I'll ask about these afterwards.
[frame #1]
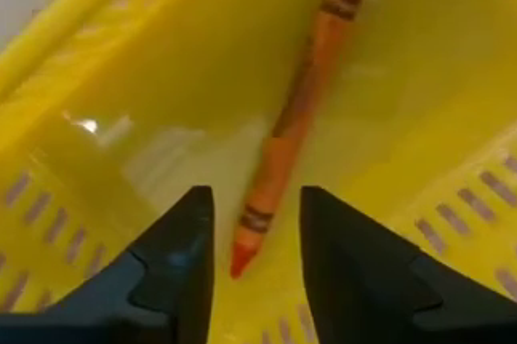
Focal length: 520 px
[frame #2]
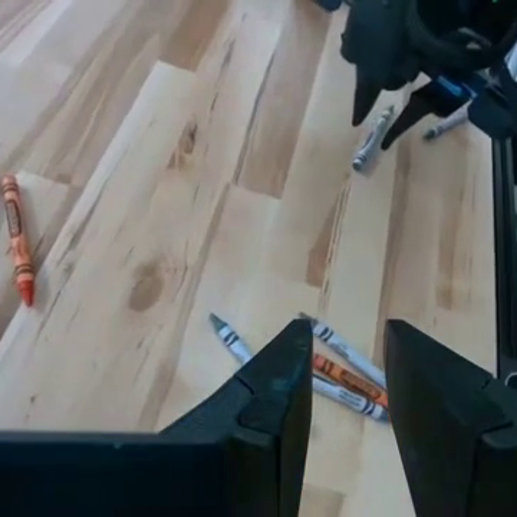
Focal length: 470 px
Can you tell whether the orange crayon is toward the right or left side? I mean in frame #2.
Left
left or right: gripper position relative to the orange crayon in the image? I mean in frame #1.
Left
